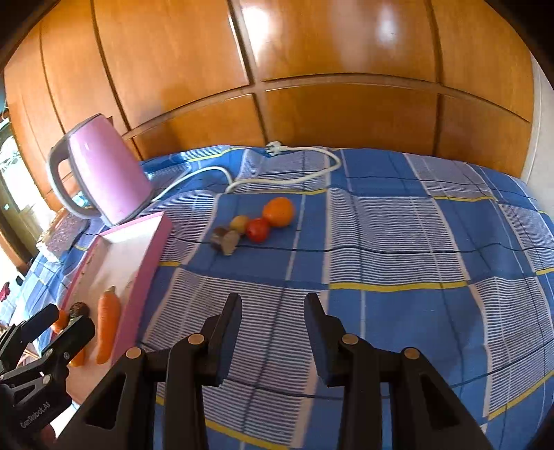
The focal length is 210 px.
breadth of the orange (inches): 1.5
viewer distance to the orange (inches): 10.2
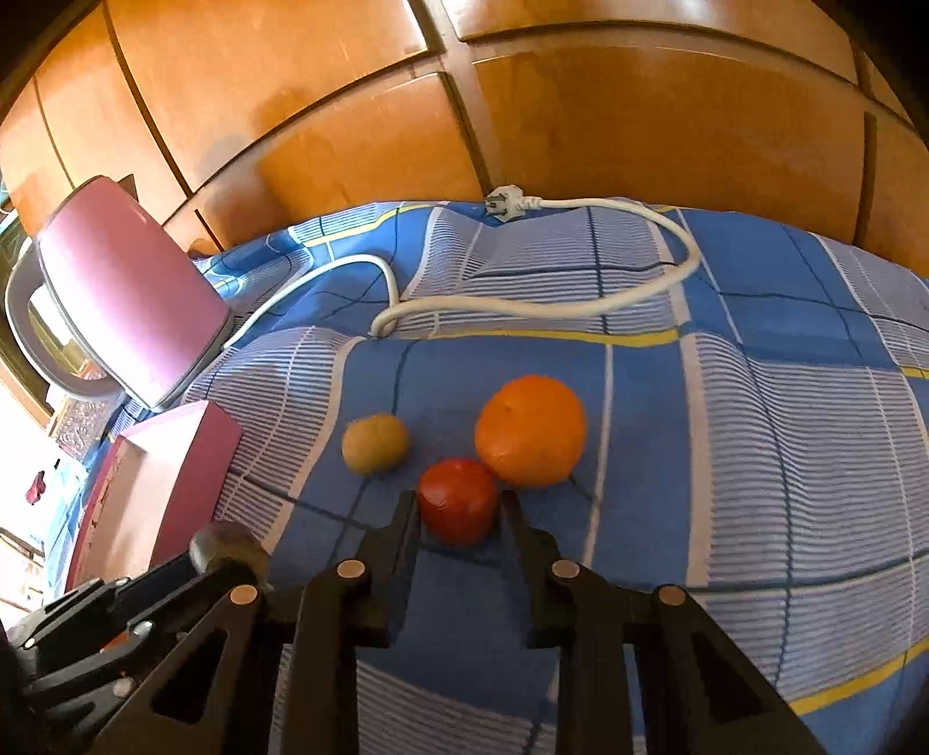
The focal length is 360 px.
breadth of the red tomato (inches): 1.1
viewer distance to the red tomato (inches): 4.4
